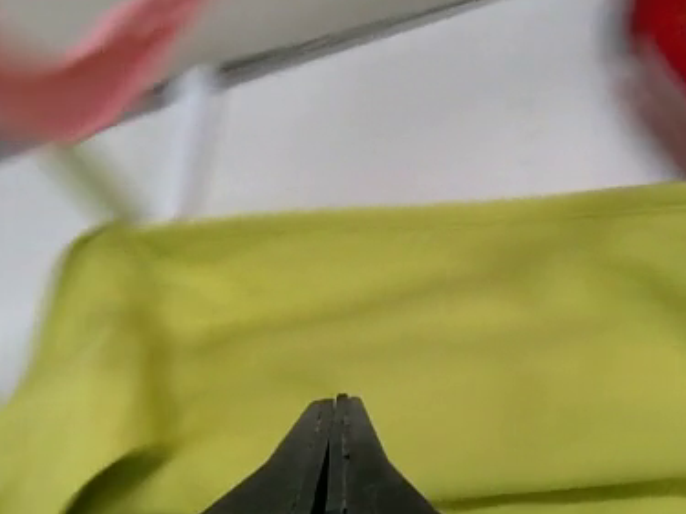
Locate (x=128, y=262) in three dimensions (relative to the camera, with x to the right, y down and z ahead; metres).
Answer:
(-0.149, 0.004, 0.509)

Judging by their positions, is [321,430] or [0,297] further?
[0,297]

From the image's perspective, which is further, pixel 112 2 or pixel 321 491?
pixel 112 2

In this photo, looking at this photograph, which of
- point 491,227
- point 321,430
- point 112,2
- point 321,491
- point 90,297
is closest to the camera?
point 321,491

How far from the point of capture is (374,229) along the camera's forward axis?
45.6 cm

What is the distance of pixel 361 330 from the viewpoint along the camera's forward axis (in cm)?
41.9

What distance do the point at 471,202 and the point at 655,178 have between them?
0.109 m

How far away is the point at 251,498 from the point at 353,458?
0.065ft

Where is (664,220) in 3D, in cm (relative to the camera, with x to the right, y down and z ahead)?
(16.5, -1.9, 36.9)

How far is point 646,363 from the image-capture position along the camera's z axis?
0.325 meters

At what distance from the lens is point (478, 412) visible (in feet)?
1.142

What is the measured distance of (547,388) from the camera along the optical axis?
0.340 metres

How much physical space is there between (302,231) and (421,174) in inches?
3.50

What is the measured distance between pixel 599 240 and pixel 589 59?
6.73 inches

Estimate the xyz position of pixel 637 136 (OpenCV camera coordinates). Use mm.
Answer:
(178, -72, 438)

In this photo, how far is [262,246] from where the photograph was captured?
485 mm

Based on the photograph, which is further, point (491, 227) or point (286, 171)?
point (286, 171)

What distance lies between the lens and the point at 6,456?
485 millimetres

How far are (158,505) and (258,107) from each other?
34.0 centimetres

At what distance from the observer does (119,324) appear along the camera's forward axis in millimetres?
480

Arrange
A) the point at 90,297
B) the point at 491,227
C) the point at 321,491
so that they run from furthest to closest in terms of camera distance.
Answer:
the point at 90,297 → the point at 491,227 → the point at 321,491

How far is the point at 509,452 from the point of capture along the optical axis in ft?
1.097

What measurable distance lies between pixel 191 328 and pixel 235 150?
0.173 m
